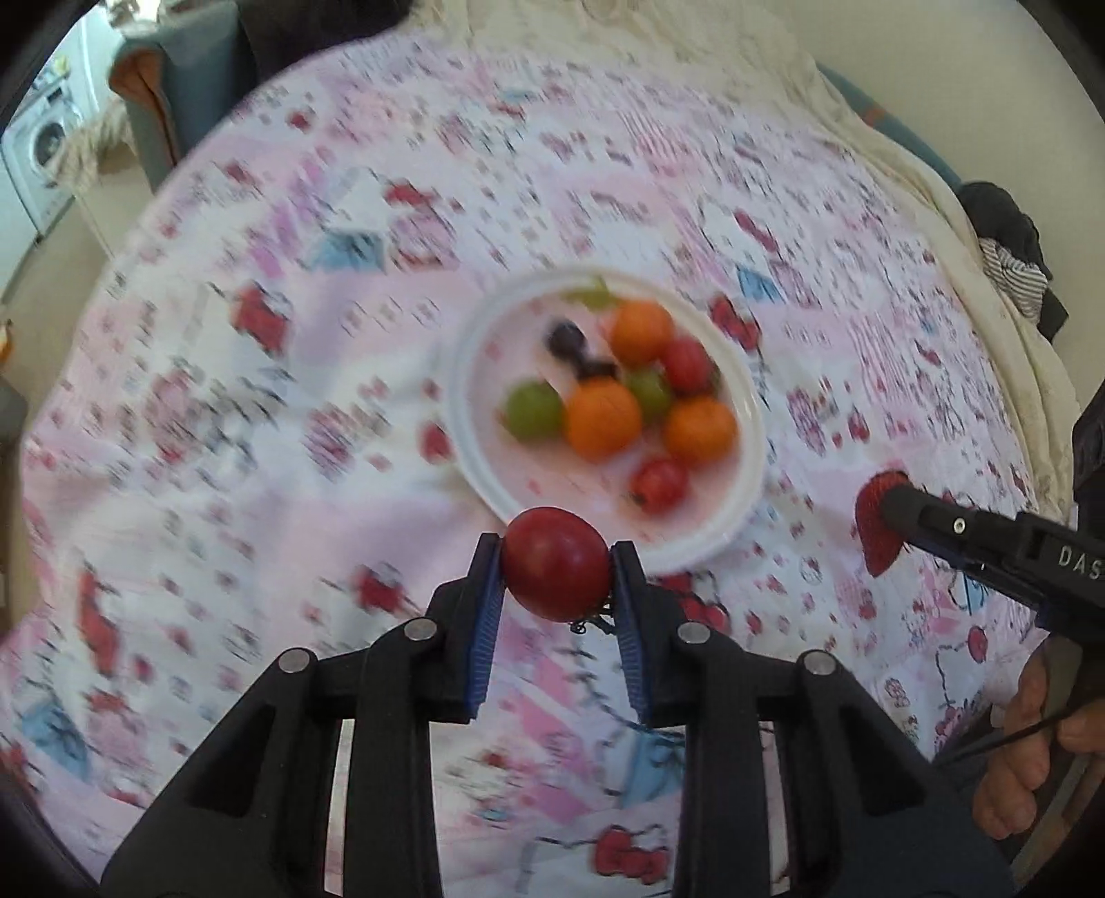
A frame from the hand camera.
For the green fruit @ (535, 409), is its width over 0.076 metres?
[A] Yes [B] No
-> B
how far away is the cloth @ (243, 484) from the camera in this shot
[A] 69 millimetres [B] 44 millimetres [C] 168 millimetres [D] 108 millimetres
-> C
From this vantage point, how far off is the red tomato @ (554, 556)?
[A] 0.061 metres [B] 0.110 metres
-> B
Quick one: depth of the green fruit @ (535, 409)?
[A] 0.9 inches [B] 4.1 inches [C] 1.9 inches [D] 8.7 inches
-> D
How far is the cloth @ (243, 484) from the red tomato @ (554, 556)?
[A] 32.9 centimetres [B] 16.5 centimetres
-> B
